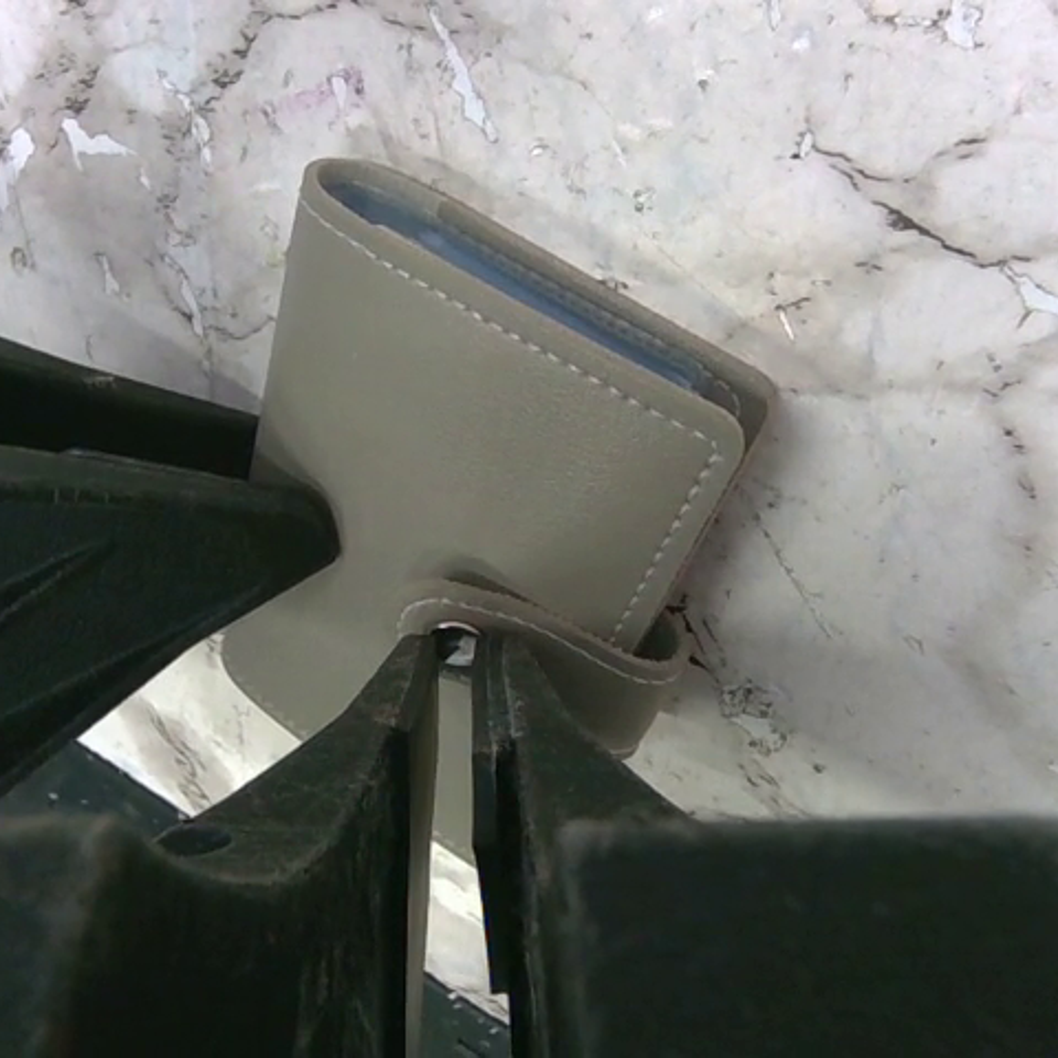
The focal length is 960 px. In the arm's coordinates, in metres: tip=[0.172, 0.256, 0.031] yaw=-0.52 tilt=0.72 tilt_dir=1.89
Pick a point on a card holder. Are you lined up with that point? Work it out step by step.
Card holder: pixel (514, 428)
Spot straight below the gripper: (534, 596)
Offset right in the picture ≈ 0.009 m (measured in the arm's xy plane; from this camera angle, the point appears left of the landing spot)
Offset up in the picture ≈ 0.037 m
Picture right, in the arm's axes = (cos(yaw), sin(yaw)) = (cos(-0.52), sin(-0.52)) = (0.868, -0.497)
Picture up, in the arm's axes = (-sin(yaw), cos(yaw)) = (0.497, 0.868)
Move = offset right × picture right + offset up × picture up = 0.009 × (0.868, -0.497) + 0.037 × (0.497, 0.868) = (0.026, 0.028) m
Target = tip + move = (0.172, 0.256) + (0.026, 0.028) = (0.198, 0.284) m
Distance to move = √(0.026² + 0.028²) = 0.038 m
Lined up (within 0.02 m)? 0.038 ≥ 0.02, so no
